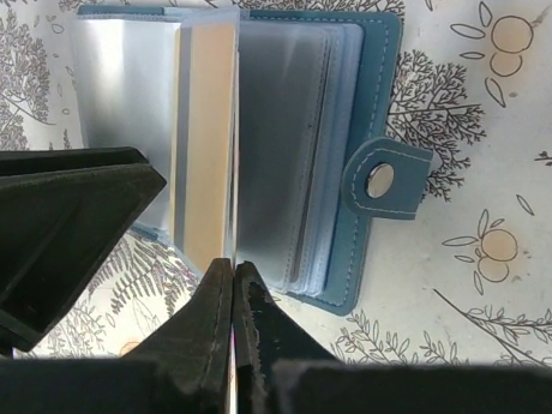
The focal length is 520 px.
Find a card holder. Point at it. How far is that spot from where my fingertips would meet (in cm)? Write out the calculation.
Where the fingertips would meet: at (234, 273), depth ≈ 14.9 cm
Card holder: at (343, 72), depth ≈ 17.0 cm
Forward = object depth - fingertip depth = 17.0 - 14.9 = 2.1 cm
Right of the fingertips ≈ 3.6 cm
Down from the fingertips ≈ -6.3 cm
Total distance = √(forward² + right² + down²) = √(2.1² + 3.6² + (-6.3)²) = 7.6 cm
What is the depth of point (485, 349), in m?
0.160
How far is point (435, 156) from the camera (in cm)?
16.1
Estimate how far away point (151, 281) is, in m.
0.257
